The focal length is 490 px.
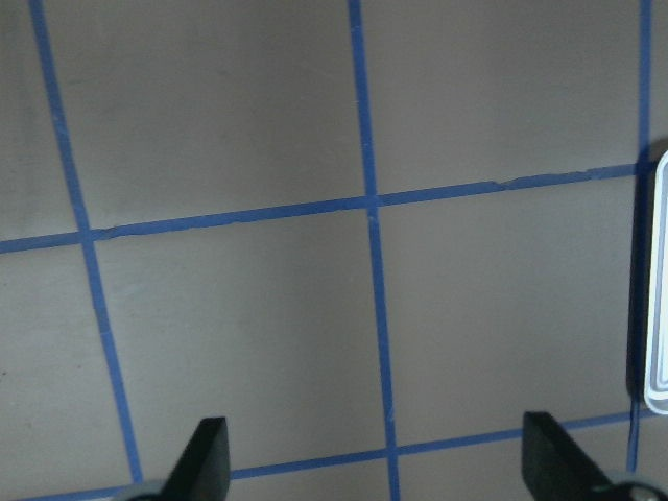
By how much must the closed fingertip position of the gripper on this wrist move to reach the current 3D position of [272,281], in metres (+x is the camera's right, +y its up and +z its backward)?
(-0.066, 0.031, -0.258)

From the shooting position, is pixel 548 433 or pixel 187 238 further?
pixel 187 238

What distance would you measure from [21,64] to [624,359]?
0.576 m

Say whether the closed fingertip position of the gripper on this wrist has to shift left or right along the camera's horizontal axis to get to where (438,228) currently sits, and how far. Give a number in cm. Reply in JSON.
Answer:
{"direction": "right", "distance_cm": 7.7}

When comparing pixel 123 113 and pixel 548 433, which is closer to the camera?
pixel 548 433

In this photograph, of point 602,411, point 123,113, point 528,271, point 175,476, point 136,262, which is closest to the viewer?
point 175,476

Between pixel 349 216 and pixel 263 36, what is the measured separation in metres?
0.156

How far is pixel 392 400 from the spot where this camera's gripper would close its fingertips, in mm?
305

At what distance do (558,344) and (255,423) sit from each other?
0.953 feet

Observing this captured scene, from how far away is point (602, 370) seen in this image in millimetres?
461

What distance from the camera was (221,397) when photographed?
43.8 cm

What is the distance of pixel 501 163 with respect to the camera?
1.343ft

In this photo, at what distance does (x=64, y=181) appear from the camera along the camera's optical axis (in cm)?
38.7

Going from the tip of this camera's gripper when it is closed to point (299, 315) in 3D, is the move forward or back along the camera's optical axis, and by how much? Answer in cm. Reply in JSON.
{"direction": "forward", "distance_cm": 26.6}

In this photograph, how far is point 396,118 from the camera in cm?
39.5

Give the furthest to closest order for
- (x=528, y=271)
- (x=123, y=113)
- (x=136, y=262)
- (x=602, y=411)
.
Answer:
(x=602, y=411), (x=528, y=271), (x=136, y=262), (x=123, y=113)

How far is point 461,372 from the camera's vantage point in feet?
1.476

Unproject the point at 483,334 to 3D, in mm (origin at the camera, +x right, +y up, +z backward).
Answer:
(135, -77, -443)

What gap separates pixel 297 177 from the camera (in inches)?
15.74

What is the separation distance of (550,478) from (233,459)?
15.19 inches

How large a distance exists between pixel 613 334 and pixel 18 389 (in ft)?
1.773

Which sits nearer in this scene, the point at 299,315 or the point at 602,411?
the point at 299,315

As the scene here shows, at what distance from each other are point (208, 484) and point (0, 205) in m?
0.369

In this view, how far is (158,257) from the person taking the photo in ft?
1.333

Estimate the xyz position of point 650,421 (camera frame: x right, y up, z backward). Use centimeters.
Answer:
(31.1, -16.9, -47.7)

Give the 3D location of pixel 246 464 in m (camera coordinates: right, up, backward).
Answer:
(-0.084, -0.201, -0.456)

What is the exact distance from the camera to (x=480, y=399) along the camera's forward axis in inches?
18.02
